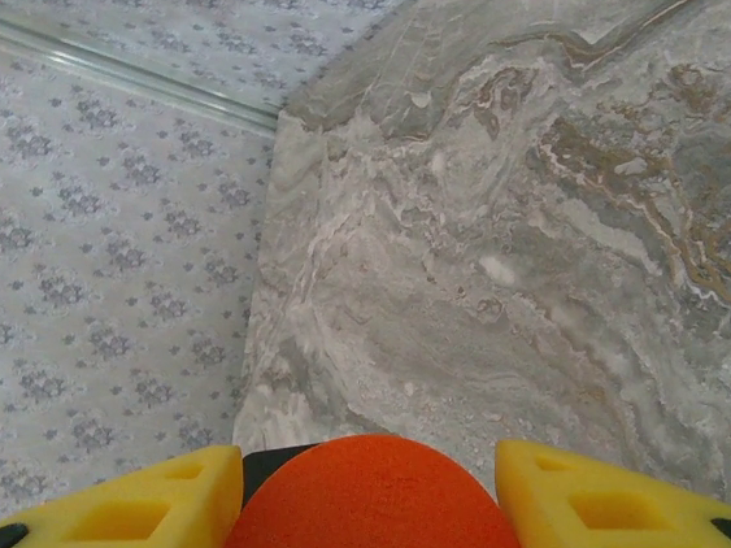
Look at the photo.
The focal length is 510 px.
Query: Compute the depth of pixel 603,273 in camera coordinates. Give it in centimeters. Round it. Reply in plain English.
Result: In camera coordinates, pixel 603,273 has a depth of 26 cm.
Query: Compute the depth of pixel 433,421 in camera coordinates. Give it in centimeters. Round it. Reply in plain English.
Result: In camera coordinates, pixel 433,421 has a depth of 35 cm.
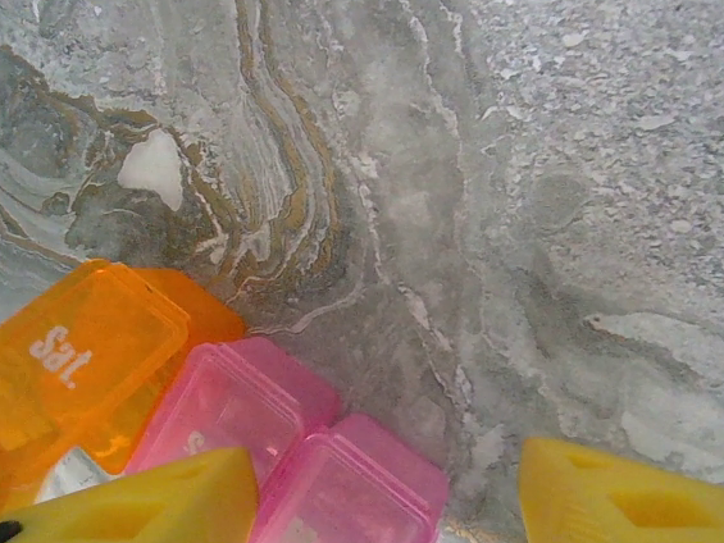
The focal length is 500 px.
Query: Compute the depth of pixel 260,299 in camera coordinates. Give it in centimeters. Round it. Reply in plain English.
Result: In camera coordinates, pixel 260,299 has a depth of 12 cm.
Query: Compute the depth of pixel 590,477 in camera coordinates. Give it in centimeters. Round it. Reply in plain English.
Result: In camera coordinates, pixel 590,477 has a depth of 7 cm.
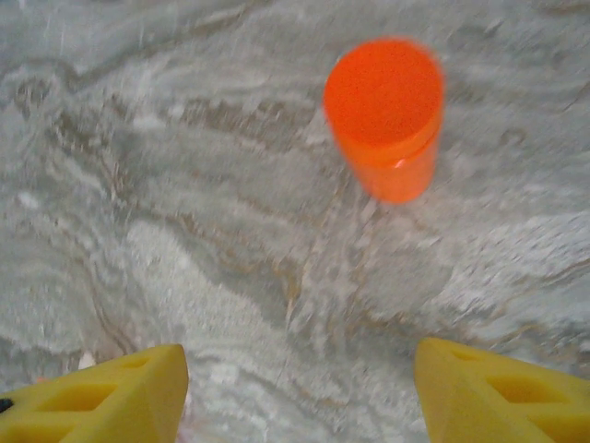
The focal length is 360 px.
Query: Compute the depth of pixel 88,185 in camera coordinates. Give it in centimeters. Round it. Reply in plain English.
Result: In camera coordinates, pixel 88,185 has a depth of 34 cm.
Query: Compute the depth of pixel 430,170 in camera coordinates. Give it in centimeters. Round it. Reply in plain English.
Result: In camera coordinates, pixel 430,170 has a depth of 22 cm.
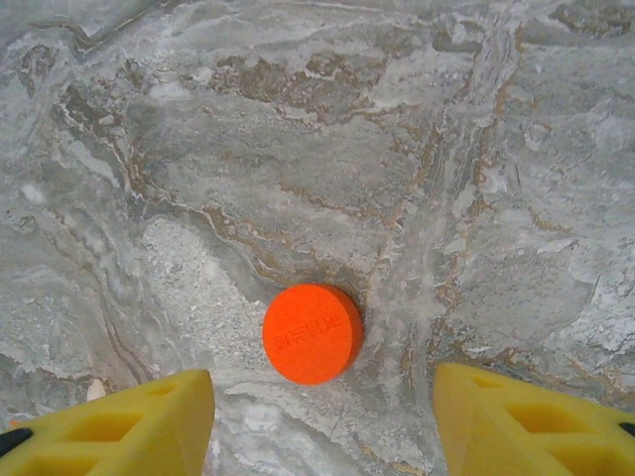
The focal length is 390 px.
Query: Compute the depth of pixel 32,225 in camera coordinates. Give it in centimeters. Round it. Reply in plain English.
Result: In camera coordinates, pixel 32,225 has a depth of 32 cm.
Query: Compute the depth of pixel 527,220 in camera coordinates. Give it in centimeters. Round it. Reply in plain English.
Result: In camera coordinates, pixel 527,220 has a depth of 18 cm.
